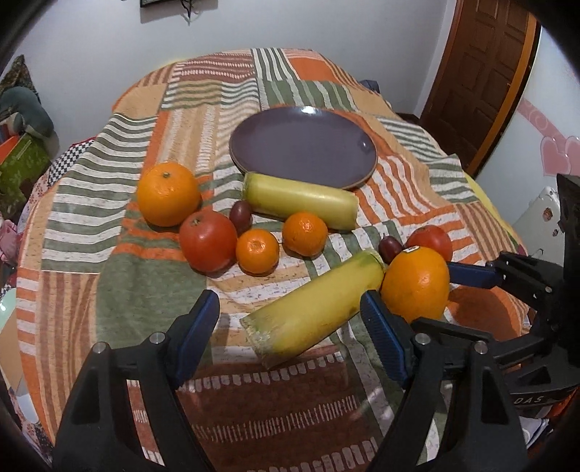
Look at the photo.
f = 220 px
distance from camera to the purple plate near <303, 151> (centimeters)? Format: JSON
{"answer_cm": 27.0}
how far apart the patchwork blanket near <109, 232> and the purple plate near <303, 151>
Measure in centimeters. Format: JSON
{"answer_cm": 25.2}
Guess how far pixel <385, 211> is from the lens. Measure in centimeters. Format: JSON
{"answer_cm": 22.2}
